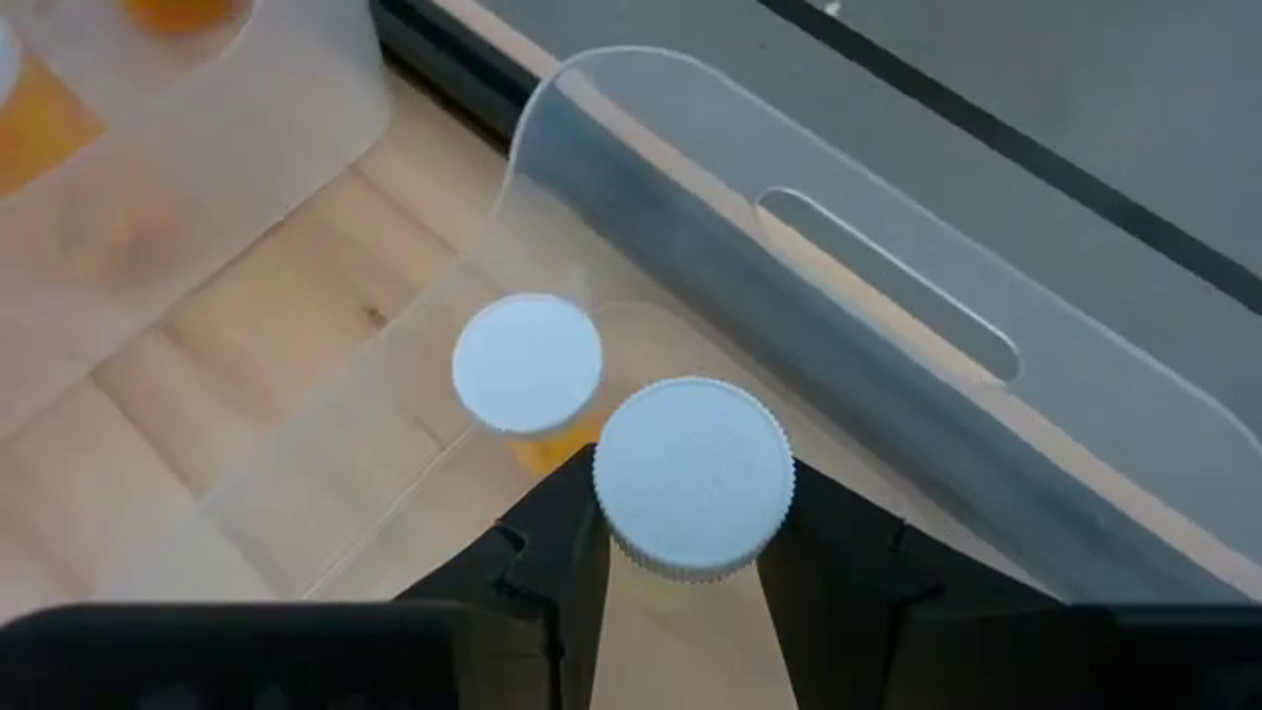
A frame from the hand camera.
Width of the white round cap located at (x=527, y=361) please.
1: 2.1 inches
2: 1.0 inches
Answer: 2
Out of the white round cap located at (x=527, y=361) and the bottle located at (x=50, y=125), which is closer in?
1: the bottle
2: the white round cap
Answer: 2
